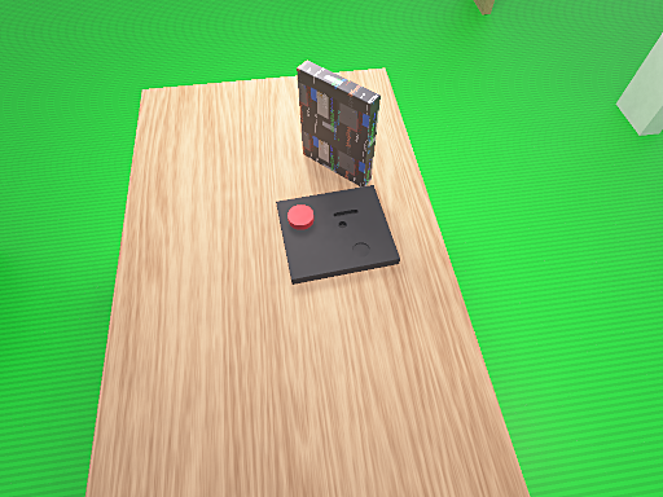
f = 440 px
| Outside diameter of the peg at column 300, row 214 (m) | 0.054 m |
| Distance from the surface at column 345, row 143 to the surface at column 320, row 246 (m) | 0.228 m |
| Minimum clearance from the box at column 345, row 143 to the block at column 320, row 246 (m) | 0.010 m |
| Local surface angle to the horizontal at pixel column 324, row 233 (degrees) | 0° |
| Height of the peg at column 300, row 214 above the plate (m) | 0.016 m |
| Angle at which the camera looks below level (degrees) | 57° |
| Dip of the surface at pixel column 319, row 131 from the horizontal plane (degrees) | 90° |
